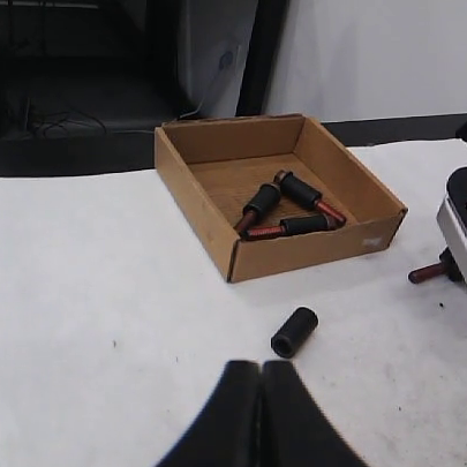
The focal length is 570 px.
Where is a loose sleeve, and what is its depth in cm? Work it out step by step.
Location: (294, 331)
Edge pixels: (277, 353), (313, 311)
Apparent span = √((313 − 277)² + (353 − 311)²) = 55 px
Actual span ≈ 3.7 cm
Depth = focal length × actual span ÷ apparent span = 570 × 3.7 ÷ 55 = 38.3 cm
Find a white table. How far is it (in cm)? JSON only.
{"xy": [57, 298], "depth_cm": 36.2}
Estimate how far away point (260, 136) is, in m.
0.526
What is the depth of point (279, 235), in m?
0.441
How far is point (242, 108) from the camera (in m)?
1.563
